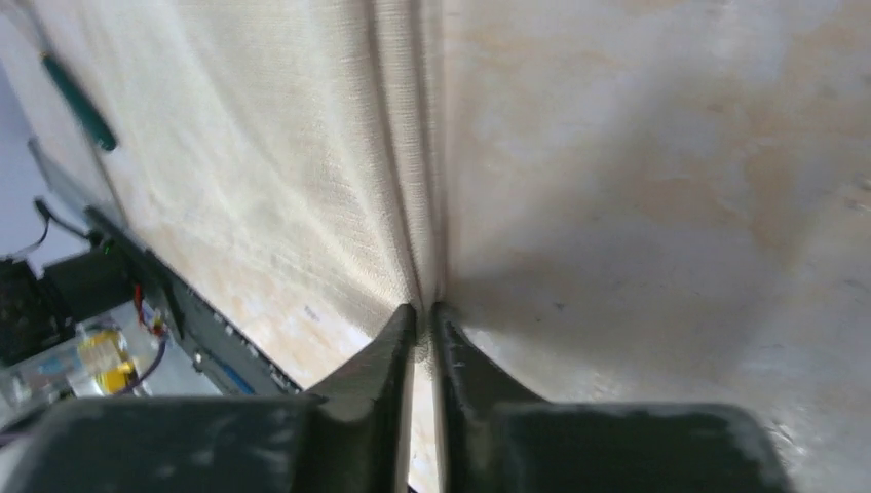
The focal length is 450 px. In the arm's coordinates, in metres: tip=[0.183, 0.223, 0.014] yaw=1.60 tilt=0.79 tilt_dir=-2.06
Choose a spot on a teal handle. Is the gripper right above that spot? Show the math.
Teal handle: at (95, 125)
Where the gripper would land: (433, 304)
Gap right in the image ≈ -0.315 m
Gap up in the image ≈ 0.011 m
Image right, in the arm's axes = (cos(yaw), sin(yaw)) = (cos(1.60), sin(1.60)) = (-0.029, 1.000)
Image up, in the arm's axes = (-sin(yaw), cos(yaw)) = (-1.000, -0.029)
Move = gap right * image right + gap up * image up = -0.315 * (-0.029, 1.000) + 0.011 * (-1.000, -0.029) = (-0.002, -0.315) m
Goal = tip + move = (0.183, 0.223) + (-0.002, -0.315) = (0.181, -0.092) m
Length of the move = sqrt((-0.002)^2 + (-0.315)^2) = 0.315 m
Lined up (within 0.02 m)? 0.315 >= 0.02, so no
